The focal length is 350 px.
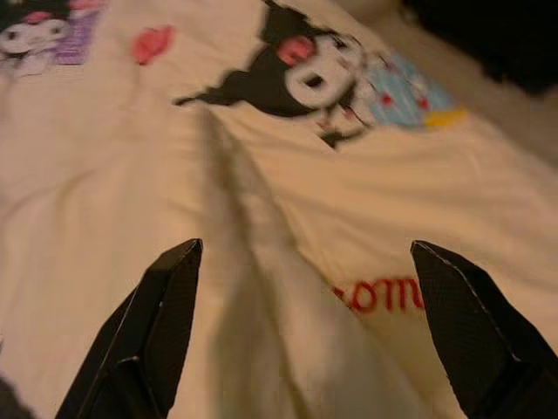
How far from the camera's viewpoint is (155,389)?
7.4cm

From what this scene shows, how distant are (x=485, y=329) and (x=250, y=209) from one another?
19.8cm

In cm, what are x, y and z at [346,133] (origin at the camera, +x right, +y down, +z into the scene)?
(6.7, -7.3, 35.0)

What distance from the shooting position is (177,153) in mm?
237

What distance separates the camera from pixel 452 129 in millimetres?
335

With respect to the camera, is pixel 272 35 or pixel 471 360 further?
pixel 272 35

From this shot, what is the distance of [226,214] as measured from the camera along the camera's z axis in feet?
0.71

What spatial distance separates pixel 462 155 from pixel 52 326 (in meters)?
0.33

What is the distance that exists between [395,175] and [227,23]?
0.33 meters

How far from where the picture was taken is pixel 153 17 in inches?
21.21

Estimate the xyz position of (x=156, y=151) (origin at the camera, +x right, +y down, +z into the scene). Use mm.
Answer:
(-83, -38, 243)

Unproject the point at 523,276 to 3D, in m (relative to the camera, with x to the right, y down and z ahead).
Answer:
(0.167, 0.047, 0.243)

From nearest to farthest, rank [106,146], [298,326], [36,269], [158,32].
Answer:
[298,326] → [36,269] → [106,146] → [158,32]

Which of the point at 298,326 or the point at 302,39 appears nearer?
the point at 298,326

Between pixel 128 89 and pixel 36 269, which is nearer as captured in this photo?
pixel 36 269

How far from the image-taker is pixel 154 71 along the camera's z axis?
0.48 metres

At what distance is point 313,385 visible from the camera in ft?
0.56

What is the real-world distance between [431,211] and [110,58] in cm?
48.0

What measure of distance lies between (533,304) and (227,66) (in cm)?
39.3

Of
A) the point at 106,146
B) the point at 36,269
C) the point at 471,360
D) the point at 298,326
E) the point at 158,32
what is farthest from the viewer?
the point at 158,32

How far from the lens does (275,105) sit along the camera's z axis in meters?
0.39

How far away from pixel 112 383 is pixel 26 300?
0.684ft

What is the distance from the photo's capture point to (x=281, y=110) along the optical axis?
384 mm
